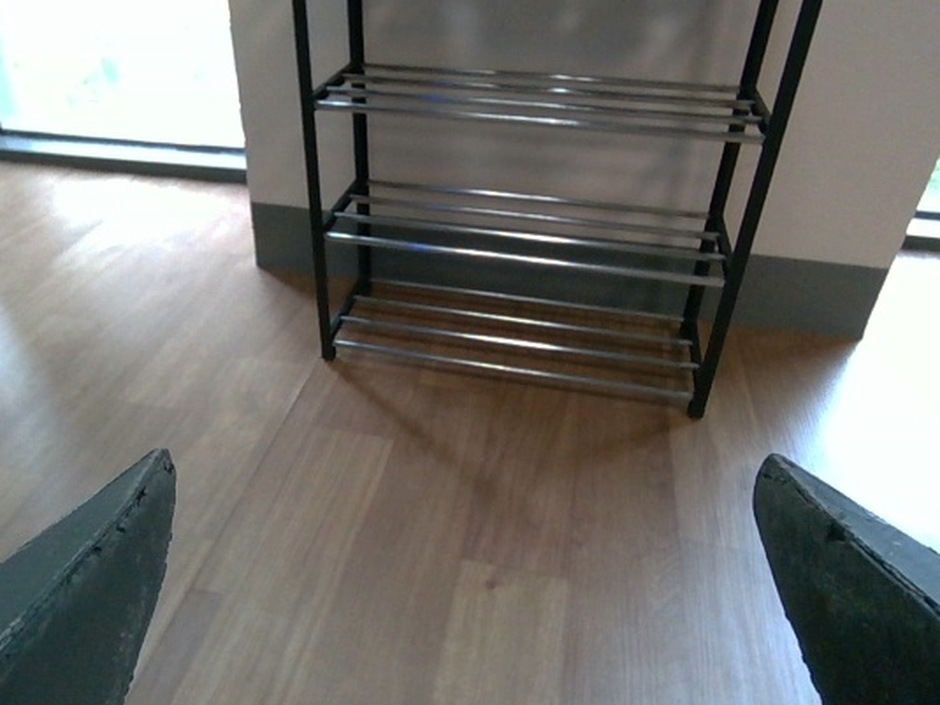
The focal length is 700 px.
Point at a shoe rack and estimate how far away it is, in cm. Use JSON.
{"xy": [589, 343], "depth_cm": 102.8}
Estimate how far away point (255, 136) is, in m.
1.131
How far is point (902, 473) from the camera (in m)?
0.793
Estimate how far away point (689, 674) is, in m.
0.607
